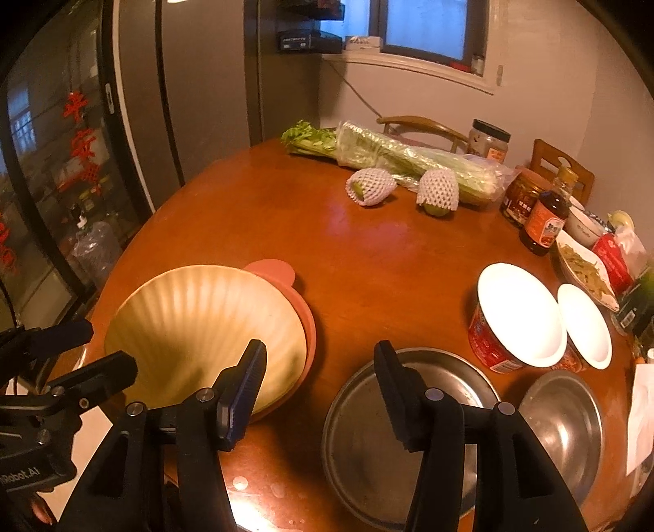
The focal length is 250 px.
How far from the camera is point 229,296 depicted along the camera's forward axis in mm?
198

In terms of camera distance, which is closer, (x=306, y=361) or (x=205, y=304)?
(x=306, y=361)

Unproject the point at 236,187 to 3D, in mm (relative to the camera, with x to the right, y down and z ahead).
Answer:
(-139, -148, 370)

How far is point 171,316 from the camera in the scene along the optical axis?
180 mm

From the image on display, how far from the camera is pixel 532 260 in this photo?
0.29 meters

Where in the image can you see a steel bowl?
[566, 422]

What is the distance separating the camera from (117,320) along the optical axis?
14.6 centimetres

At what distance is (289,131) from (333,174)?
0.12 m

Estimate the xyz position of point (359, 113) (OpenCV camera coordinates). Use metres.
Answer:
(0.202, -0.913, 1.157)

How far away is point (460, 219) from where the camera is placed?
1.116ft

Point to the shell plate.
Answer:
(200, 323)

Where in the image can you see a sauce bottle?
(545,225)

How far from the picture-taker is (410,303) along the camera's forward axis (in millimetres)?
231

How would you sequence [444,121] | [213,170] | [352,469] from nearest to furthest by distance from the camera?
[352,469] → [213,170] → [444,121]

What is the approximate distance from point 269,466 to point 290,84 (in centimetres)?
123.4

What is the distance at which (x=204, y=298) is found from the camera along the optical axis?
196 millimetres

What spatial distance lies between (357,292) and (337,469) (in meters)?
0.16

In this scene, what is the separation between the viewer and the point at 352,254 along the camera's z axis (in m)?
0.27

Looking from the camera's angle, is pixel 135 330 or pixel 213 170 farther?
pixel 213 170

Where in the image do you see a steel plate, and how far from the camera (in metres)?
(446, 381), 0.171 metres

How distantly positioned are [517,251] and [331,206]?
0.29 metres
